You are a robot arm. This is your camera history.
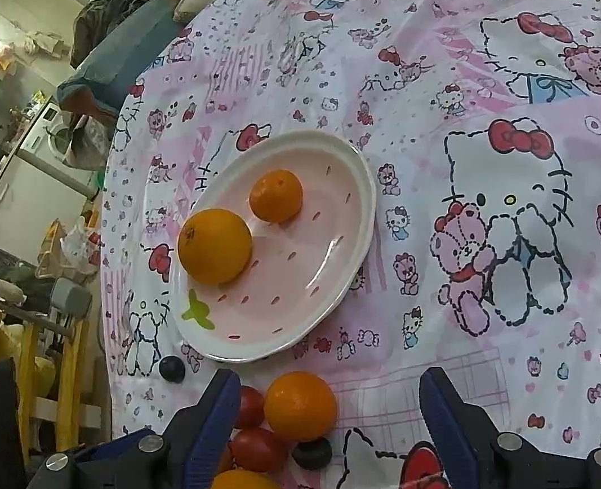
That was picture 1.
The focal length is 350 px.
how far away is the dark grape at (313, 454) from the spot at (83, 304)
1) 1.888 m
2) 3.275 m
1

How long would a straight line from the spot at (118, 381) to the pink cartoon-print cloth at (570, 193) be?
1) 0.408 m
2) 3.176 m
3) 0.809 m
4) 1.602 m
1

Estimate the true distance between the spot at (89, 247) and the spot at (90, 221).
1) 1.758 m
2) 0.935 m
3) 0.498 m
3

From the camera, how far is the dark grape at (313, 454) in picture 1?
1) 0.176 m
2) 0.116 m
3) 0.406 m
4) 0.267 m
1

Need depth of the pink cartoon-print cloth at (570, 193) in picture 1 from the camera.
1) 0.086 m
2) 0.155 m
2

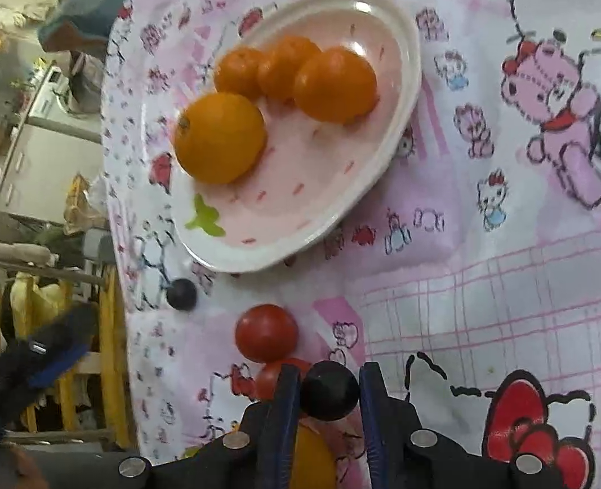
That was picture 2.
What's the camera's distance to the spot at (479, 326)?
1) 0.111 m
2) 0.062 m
1

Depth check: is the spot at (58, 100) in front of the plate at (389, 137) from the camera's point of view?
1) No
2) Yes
1

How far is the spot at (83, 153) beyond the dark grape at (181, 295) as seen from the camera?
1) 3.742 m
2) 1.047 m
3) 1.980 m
3

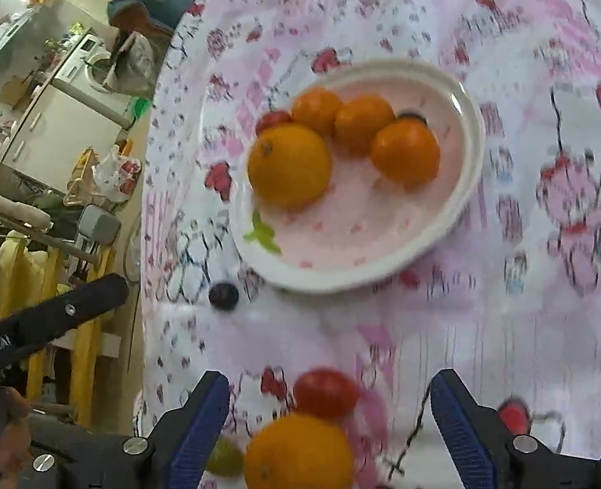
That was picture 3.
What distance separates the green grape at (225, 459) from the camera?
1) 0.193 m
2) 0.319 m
1

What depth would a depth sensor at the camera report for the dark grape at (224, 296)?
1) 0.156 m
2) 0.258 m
2

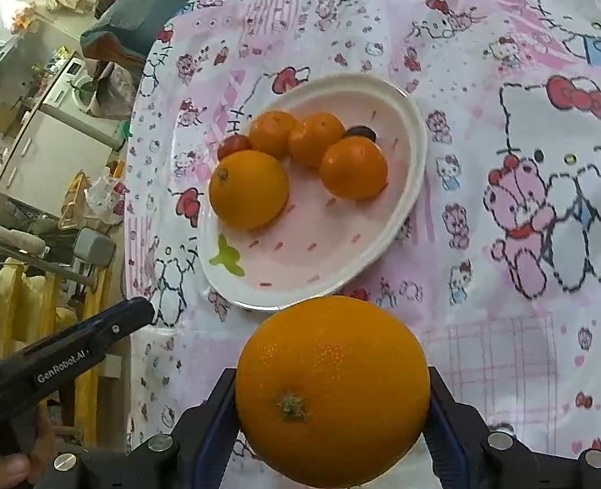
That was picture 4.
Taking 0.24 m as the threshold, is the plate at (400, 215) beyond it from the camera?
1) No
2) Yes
1

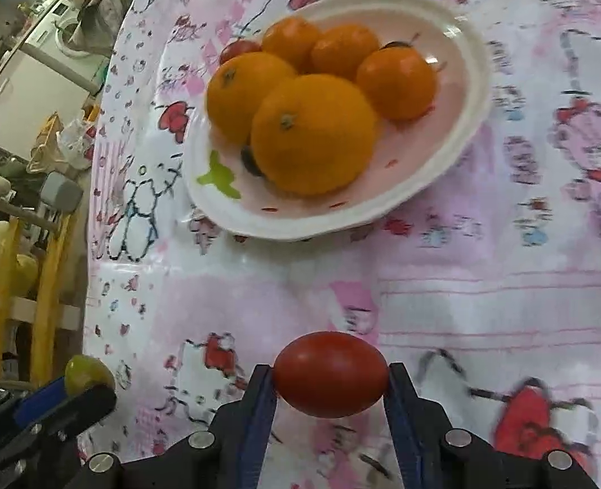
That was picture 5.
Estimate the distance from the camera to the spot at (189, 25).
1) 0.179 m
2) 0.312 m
2

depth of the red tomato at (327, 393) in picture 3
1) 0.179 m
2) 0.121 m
1

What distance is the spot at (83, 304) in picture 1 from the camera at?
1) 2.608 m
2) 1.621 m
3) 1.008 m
2

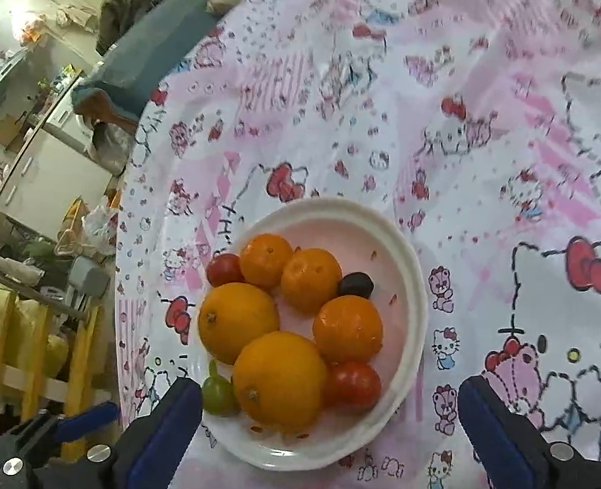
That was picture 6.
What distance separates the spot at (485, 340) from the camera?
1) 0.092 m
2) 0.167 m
2

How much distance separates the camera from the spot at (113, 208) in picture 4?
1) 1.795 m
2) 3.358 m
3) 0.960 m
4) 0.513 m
1

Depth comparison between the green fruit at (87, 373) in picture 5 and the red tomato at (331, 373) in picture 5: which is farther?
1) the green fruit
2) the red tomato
1

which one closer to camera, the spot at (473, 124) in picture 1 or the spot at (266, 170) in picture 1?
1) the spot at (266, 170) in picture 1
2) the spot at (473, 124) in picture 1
2

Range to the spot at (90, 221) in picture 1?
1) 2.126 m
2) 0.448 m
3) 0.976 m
1

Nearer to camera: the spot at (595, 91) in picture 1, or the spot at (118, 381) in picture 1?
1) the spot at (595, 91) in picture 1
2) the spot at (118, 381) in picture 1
1

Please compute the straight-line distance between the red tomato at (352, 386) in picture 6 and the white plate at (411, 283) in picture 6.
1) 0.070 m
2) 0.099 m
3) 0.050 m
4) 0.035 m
1

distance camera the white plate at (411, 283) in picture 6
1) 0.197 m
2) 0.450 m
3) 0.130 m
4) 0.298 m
1

